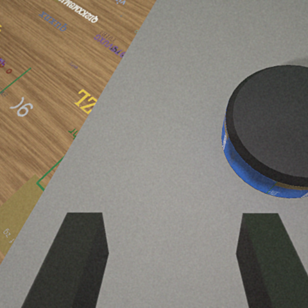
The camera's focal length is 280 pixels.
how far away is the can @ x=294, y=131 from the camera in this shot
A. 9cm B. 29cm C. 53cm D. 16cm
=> D
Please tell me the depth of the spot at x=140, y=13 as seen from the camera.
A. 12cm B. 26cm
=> B
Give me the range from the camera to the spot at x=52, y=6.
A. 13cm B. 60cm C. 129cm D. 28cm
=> D
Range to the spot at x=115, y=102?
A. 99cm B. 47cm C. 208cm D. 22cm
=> D
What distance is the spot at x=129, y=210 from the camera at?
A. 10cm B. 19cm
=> B
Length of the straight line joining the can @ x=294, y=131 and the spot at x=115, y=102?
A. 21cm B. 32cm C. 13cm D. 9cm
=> C
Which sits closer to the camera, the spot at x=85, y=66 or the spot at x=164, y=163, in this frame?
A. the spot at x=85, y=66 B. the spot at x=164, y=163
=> B
